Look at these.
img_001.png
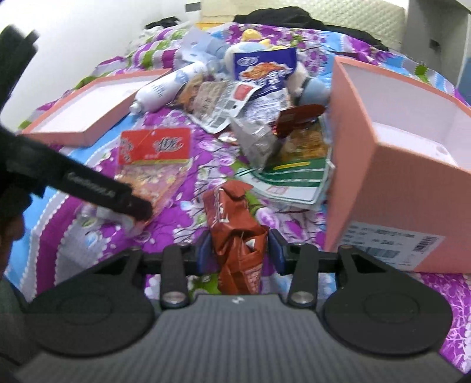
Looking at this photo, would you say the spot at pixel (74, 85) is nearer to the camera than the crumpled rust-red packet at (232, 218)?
Nope
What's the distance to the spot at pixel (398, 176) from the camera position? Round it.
Roughly 10 centimeters
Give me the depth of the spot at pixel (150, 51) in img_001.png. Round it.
Roughly 68 centimeters
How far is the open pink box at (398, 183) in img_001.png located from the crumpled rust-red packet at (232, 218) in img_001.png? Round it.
Roughly 10 centimeters
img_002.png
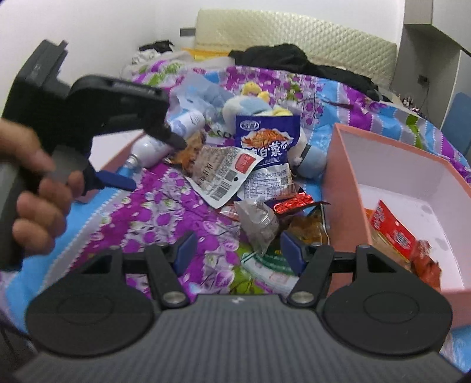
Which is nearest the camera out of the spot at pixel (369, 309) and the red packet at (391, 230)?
The spot at pixel (369, 309)
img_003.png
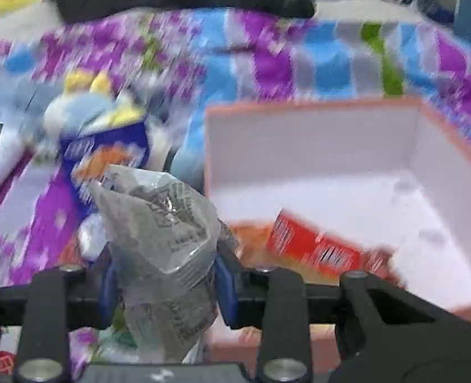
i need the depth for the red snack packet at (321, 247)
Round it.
Roughly 42 centimeters
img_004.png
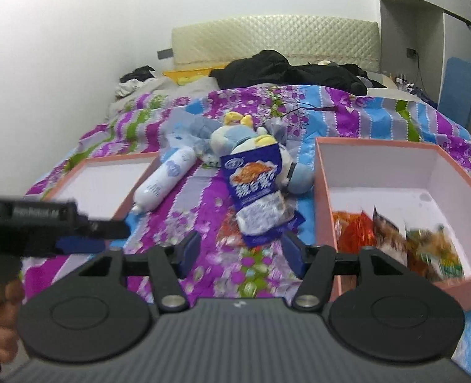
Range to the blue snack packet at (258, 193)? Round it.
Roughly 40 centimeters
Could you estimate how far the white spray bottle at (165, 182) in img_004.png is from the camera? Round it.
Roughly 49 centimeters
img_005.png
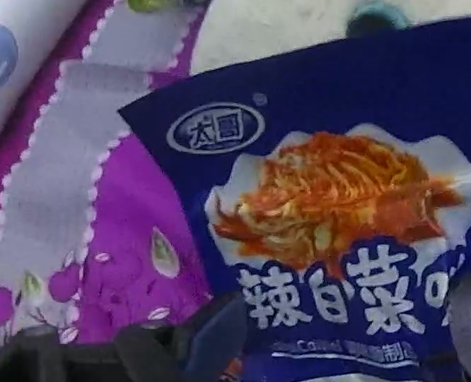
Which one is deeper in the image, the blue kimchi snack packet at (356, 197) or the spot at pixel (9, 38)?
The spot at pixel (9, 38)
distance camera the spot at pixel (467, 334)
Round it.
Roughly 18 centimeters
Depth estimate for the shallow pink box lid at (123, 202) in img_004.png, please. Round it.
Roughly 45 centimeters
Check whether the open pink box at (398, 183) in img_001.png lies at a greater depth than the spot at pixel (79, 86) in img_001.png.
Nope
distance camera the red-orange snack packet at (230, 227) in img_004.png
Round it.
Roughly 40 centimeters
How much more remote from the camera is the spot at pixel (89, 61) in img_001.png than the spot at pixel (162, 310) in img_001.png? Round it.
Roughly 105 centimeters
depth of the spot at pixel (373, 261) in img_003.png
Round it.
Roughly 41 centimeters
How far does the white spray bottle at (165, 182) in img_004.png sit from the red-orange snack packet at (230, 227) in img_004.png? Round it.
Roughly 19 centimeters
